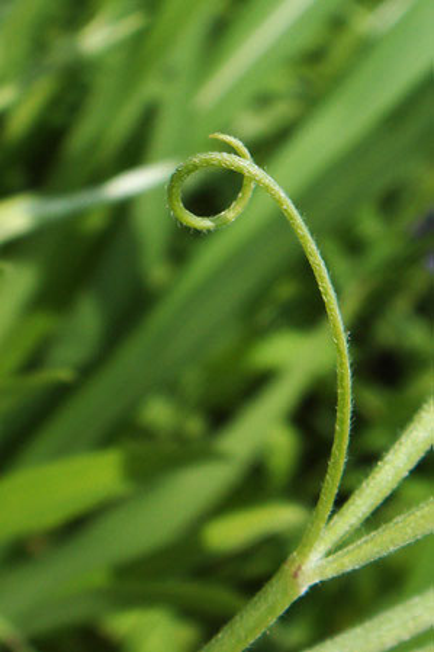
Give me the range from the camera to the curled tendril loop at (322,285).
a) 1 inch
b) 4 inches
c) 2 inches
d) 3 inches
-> b)
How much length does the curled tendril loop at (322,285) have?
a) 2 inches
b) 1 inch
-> b)
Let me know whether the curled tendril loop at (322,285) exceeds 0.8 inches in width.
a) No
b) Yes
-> a)
